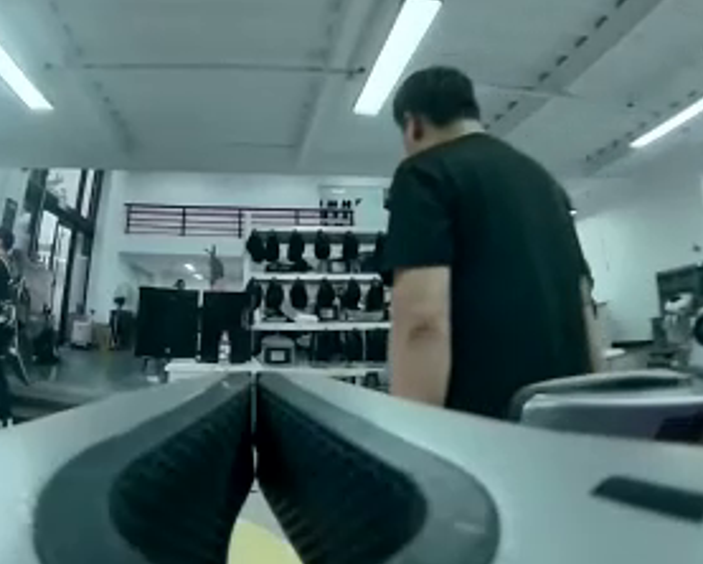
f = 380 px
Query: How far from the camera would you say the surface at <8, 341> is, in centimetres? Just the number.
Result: 210
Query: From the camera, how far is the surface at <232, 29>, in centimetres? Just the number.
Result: 201
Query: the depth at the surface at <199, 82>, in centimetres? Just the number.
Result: 253
